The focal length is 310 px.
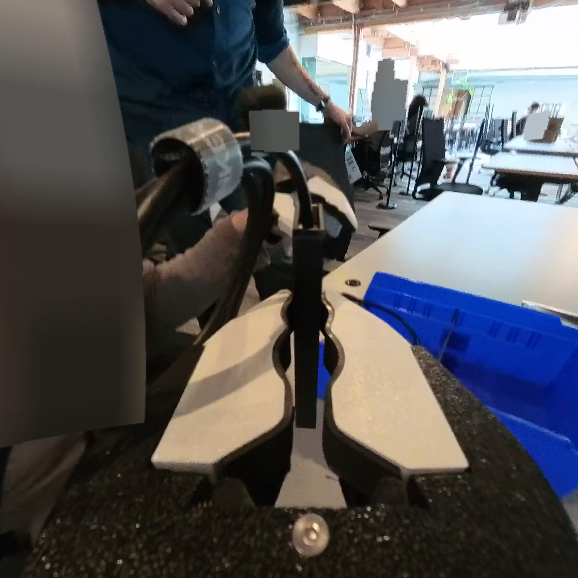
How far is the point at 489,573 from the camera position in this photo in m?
0.04

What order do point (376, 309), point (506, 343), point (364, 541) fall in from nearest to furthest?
1. point (364, 541)
2. point (506, 343)
3. point (376, 309)

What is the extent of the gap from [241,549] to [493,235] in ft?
3.67

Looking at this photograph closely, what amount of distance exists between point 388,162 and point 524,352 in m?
4.78

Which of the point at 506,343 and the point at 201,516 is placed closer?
the point at 201,516

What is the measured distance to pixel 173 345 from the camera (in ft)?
1.80

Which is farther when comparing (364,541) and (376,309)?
(376,309)

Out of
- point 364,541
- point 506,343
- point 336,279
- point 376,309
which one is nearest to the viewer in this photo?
point 364,541

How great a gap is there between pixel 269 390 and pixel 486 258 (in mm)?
879

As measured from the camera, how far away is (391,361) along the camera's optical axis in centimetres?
8.7

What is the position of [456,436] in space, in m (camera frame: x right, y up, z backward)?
(0.037, -0.033, -0.065)

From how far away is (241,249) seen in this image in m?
0.10

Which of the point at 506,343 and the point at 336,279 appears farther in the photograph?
the point at 336,279

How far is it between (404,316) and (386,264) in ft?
0.94

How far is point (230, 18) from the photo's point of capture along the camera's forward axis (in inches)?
32.11

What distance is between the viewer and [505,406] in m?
0.37

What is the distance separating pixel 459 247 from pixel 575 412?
630mm

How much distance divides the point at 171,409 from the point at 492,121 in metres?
5.84

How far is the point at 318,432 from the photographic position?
35.0cm

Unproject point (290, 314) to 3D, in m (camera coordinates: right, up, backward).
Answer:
(0.001, -0.011, -0.119)

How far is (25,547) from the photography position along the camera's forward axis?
0.26 metres

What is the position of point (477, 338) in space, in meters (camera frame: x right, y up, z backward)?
(0.270, -0.072, -0.432)

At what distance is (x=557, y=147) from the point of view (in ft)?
9.97
